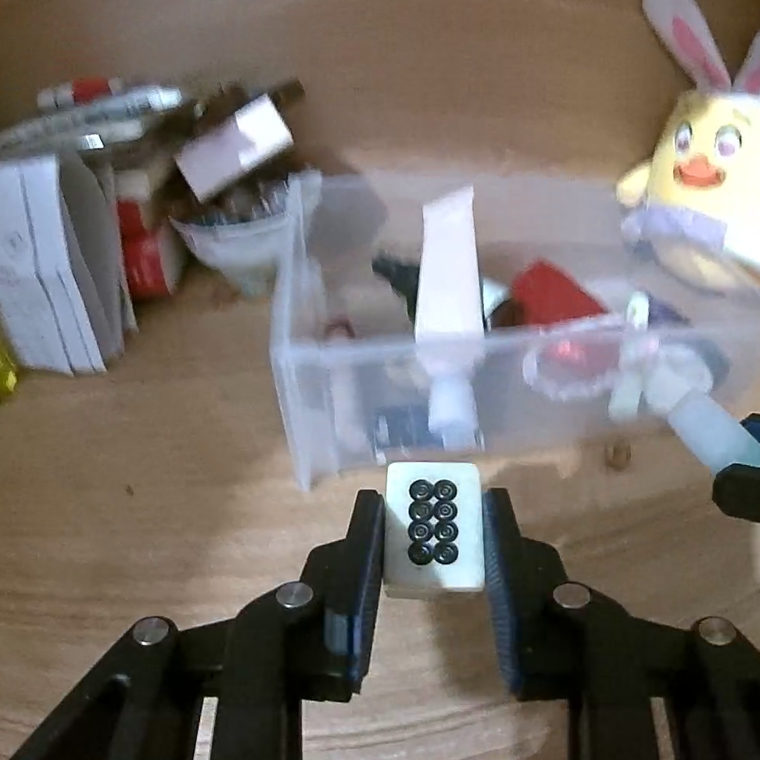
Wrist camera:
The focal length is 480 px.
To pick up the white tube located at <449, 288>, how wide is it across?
1.3 inches
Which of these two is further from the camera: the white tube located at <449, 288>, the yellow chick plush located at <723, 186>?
the yellow chick plush
